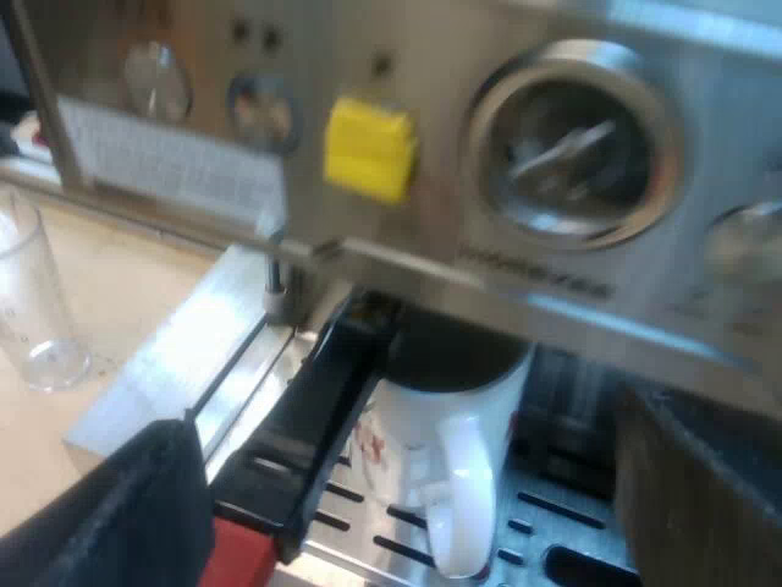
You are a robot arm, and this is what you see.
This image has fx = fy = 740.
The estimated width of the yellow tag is 0.02 m.
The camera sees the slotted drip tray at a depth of 0.34 m.
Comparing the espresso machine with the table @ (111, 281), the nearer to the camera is the espresso machine.
